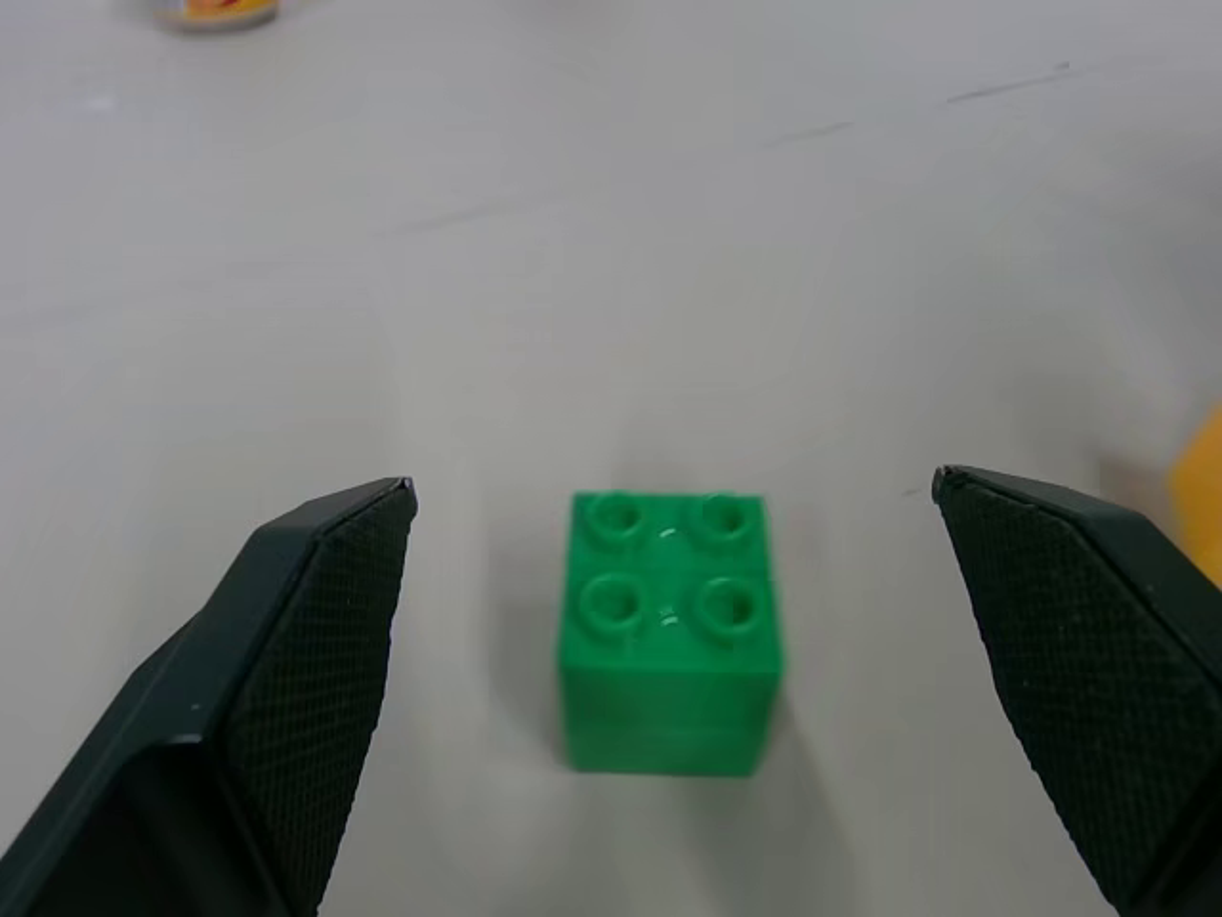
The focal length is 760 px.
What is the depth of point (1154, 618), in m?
0.063
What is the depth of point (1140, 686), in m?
0.063
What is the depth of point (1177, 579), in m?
0.065
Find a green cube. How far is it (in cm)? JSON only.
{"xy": [669, 633], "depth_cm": 11.1}
